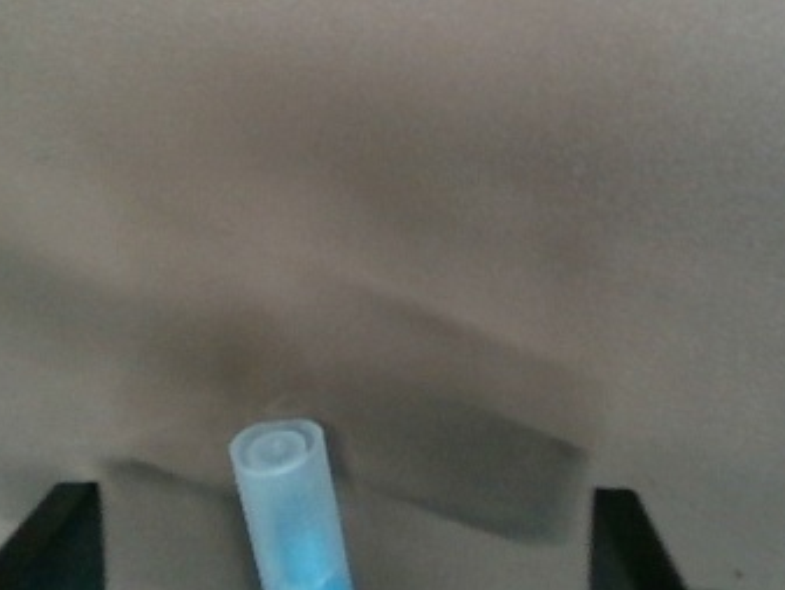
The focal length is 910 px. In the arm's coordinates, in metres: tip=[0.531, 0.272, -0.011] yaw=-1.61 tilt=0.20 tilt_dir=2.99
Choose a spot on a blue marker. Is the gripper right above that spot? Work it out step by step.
Blue marker: at (283, 474)
Spot straight below the gripper: (356, 516)
Offset right in the image ≈ -0.011 m
Offset up in the image ≈ 0.016 m
Image right, in the arm's axes = (cos(yaw), sin(yaw)) = (cos(-1.61), sin(-1.61)) = (-0.039, -0.999)
Image up, in the arm's axes = (-sin(yaw), cos(yaw)) = (0.999, -0.039)
Move = offset right × image right + offset up × image up = -0.011 × (-0.039, -0.999) + 0.016 × (0.999, -0.039) = (0.016, 0.010) m
Target = tip + move = (0.531, 0.272) + (0.016, 0.010) = (0.547, 0.282) m
Distance to move = √(0.016² + 0.010²) = 0.019 m
Lined up (within 0.02 m)? 0.019 < 0.02, so yes
